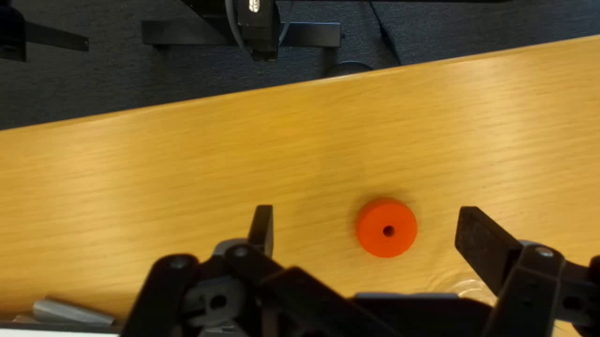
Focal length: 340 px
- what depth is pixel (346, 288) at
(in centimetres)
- The camera is 22.7 cm from pixel (346, 288).
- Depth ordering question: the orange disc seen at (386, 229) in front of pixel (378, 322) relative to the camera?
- No.
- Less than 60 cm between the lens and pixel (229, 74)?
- No.
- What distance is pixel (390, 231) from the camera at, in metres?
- It's 0.211 m away.
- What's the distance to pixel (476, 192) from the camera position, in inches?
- Around 8.5 in.
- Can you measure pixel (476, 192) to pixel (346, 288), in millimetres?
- Looks like 103 mm.
